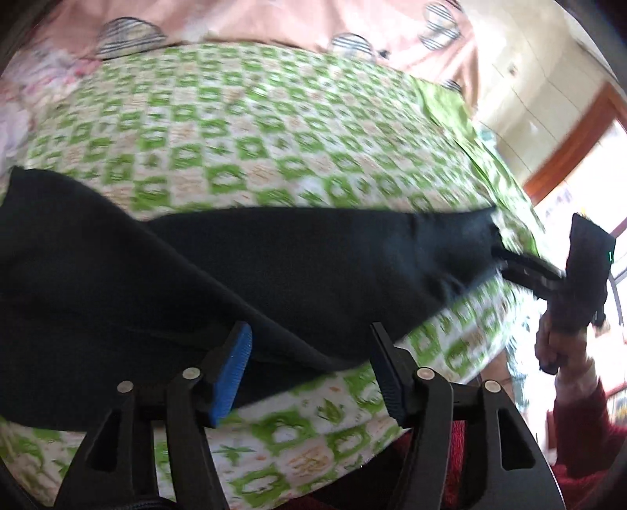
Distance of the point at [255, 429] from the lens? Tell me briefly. That's 13.7 centimeters.
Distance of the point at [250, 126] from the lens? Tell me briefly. That's 27.9 centimeters.
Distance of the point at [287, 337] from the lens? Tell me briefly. That's 16.2 centimeters.
